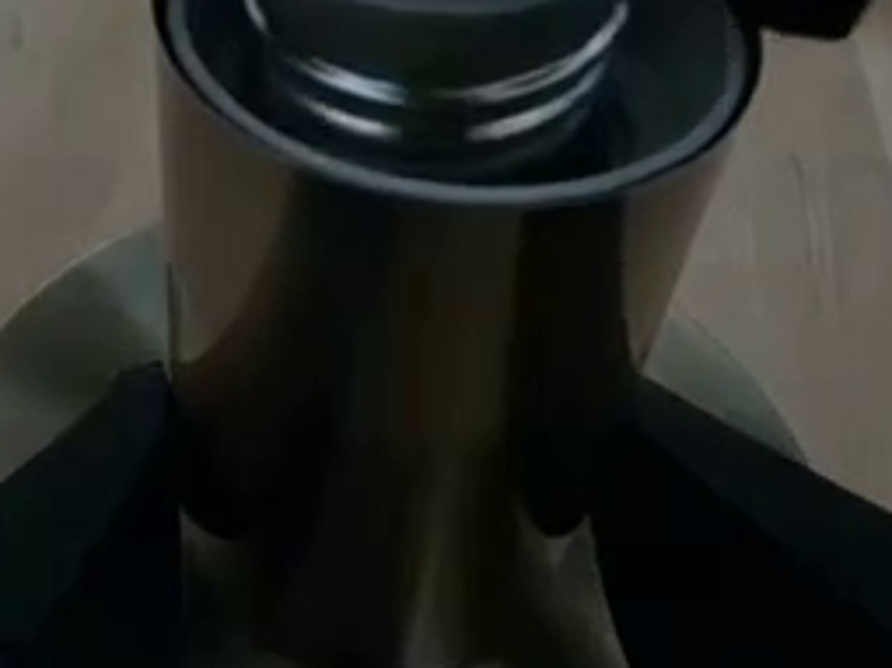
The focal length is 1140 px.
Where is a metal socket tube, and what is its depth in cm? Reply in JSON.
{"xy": [411, 309], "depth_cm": 7.2}
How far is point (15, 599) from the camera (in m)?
0.064
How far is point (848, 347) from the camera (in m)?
0.174
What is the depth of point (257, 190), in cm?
7.0
